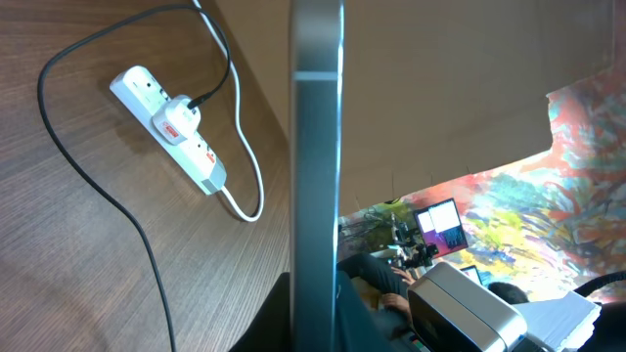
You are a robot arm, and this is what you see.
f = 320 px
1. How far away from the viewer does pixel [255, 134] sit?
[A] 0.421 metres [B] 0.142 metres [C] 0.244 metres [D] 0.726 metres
D
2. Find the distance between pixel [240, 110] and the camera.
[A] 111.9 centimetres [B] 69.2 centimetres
B
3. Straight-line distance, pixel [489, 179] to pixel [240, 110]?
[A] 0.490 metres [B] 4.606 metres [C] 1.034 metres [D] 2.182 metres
D
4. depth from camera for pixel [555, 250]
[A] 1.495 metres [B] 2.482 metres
B
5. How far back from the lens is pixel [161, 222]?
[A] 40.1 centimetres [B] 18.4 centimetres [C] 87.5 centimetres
A
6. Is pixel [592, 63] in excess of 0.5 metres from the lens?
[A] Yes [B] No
A
